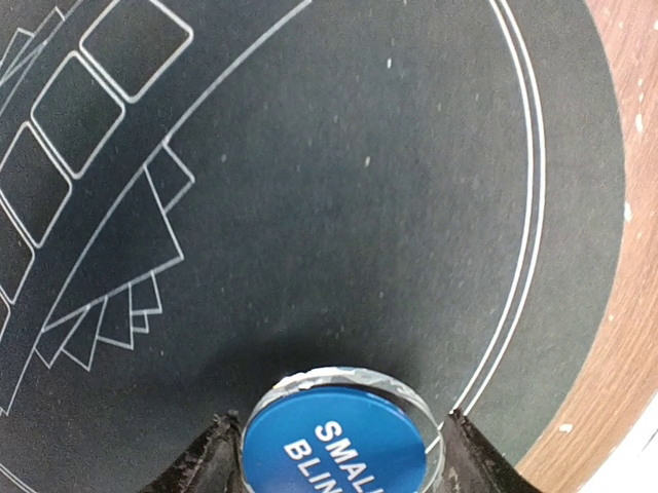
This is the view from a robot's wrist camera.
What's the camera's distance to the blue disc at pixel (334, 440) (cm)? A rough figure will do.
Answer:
8
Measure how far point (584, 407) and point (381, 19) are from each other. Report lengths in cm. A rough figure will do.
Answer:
18
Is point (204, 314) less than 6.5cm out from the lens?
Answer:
no
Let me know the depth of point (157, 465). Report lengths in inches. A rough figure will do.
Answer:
5
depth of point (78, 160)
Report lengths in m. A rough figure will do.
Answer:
0.10
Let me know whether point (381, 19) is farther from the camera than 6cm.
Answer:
yes
